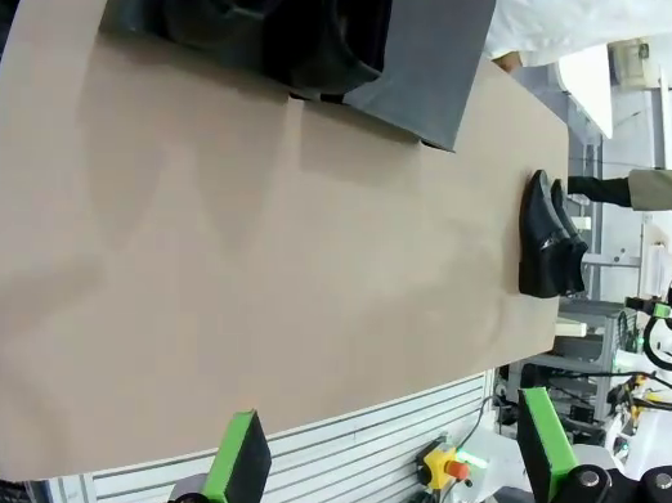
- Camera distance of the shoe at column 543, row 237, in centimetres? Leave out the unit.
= 91.6
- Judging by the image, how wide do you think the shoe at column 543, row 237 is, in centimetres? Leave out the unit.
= 9.8
